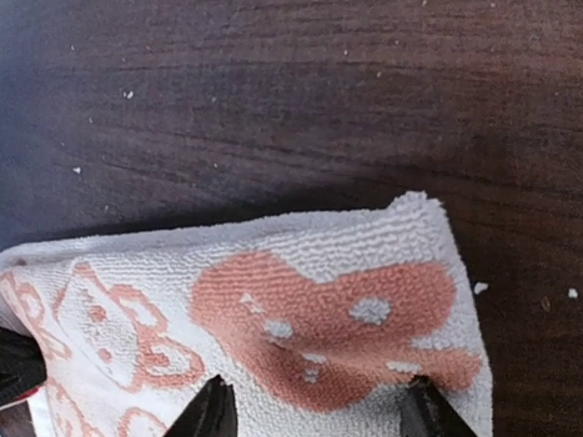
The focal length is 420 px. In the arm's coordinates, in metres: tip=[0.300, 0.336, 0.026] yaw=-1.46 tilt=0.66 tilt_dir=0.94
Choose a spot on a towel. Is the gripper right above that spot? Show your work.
Towel: pixel (317, 311)
Spot straight below the gripper: (329, 387)
Offset right in the image ≈ -0.001 m
Offset up in the image ≈ 0.022 m
Image right, in the arm's axes = (cos(yaw), sin(yaw)) = (cos(-1.46), sin(-1.46)) = (0.111, -0.994)
Image up, in the arm's axes = (-sin(yaw), cos(yaw)) = (0.994, 0.111)
Move = offset right × image right + offset up × image up = -0.001 × (0.111, -0.994) + 0.022 × (0.994, 0.111) = (0.022, 0.003) m
New position = tip + move = (0.300, 0.336) + (0.022, 0.003) = (0.322, 0.339) m
Distance to move = √(0.022² + 0.003²) = 0.022 m
Lined up (within 0.02 m)? 0.022 ≥ 0.02, so no
